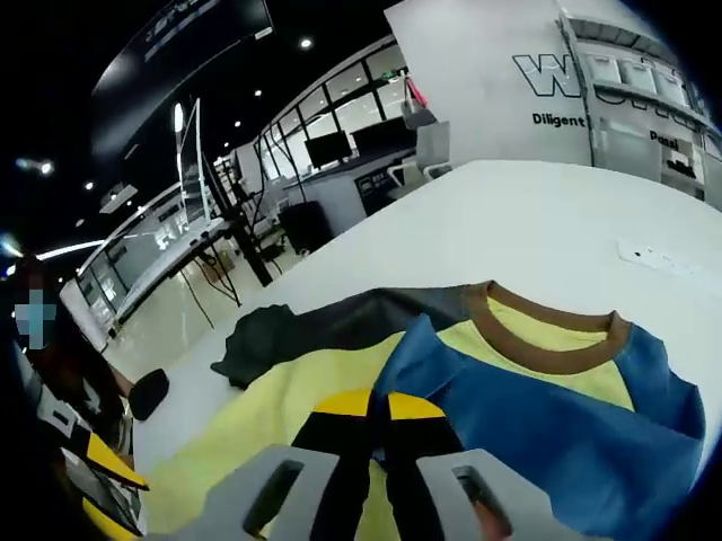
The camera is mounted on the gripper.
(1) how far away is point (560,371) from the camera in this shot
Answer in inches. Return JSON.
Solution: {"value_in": 4.4}
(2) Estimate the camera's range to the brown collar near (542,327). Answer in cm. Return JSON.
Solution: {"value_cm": 14.6}
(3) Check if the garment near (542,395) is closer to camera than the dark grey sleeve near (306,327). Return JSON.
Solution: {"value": true}
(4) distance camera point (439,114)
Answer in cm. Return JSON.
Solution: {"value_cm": 195.3}
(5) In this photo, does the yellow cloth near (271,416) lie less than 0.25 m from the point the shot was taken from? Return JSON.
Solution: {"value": true}
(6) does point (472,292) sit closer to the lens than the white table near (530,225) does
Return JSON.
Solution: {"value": true}
